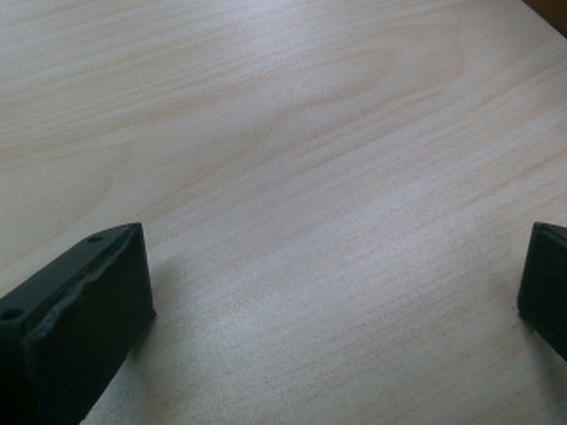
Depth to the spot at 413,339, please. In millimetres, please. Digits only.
94
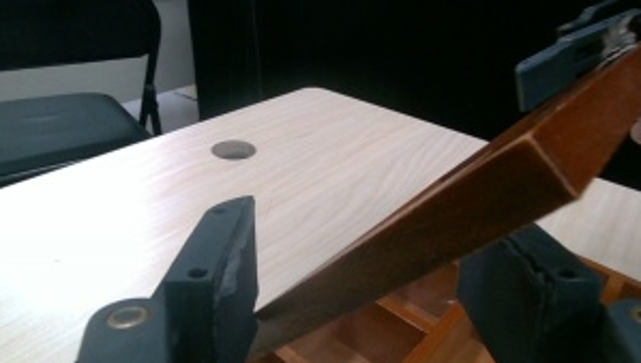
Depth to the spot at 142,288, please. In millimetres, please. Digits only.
324
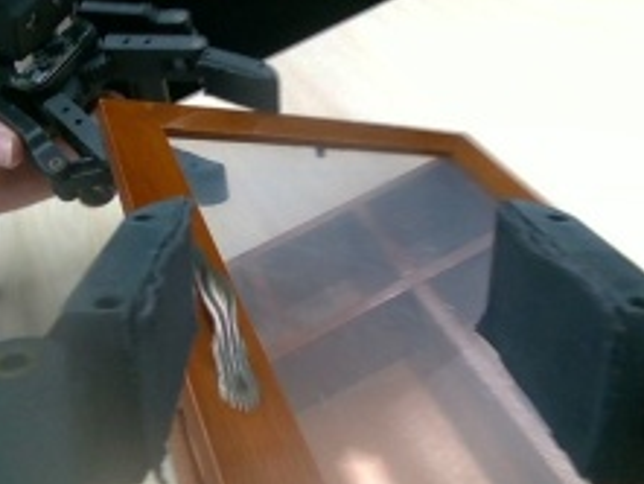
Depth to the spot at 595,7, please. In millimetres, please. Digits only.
509
